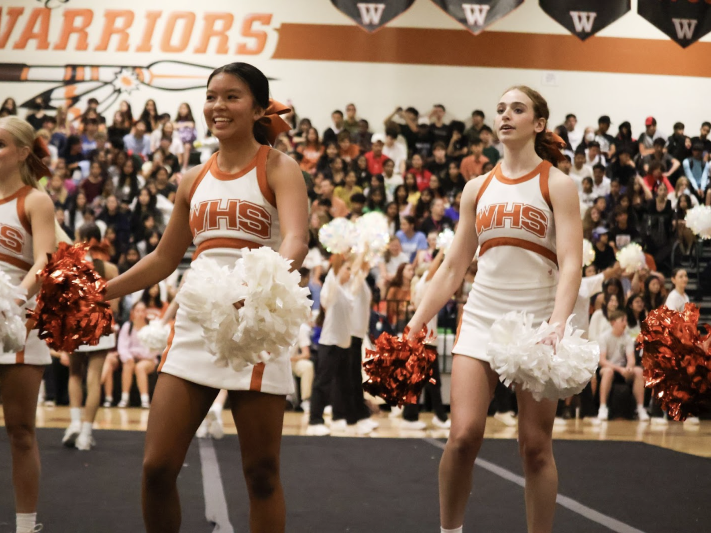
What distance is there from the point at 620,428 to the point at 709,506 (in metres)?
4.42

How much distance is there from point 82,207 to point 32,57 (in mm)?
5046

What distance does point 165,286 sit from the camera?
1052 centimetres

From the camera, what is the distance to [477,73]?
16.9m

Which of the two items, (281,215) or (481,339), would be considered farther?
(481,339)

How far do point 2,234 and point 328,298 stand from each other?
15.5 feet

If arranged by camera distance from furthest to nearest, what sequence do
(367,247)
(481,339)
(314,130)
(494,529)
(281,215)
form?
1. (314,130)
2. (367,247)
3. (494,529)
4. (481,339)
5. (281,215)

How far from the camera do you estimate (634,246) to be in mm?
11617

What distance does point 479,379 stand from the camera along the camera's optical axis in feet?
10.4

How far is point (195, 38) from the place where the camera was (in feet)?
54.1

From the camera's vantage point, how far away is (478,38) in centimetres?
1696

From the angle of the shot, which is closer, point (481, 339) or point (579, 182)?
point (481, 339)

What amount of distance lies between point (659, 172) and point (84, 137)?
883cm

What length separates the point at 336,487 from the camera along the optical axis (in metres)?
5.44

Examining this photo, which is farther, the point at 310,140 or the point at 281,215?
the point at 310,140

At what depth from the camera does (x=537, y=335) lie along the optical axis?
2.88m

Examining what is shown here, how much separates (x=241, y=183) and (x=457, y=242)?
39.0 inches

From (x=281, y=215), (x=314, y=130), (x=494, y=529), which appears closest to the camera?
(x=281, y=215)

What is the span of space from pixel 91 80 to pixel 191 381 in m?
14.5

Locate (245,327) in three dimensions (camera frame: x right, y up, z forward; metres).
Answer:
(-0.26, -0.15, 2.28)

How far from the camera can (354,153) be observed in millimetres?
14821

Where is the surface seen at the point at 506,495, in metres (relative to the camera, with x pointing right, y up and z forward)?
(0.84, -1.27, 5.26)

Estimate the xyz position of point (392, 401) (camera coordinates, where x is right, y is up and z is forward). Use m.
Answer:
(0.12, -0.44, 3.10)
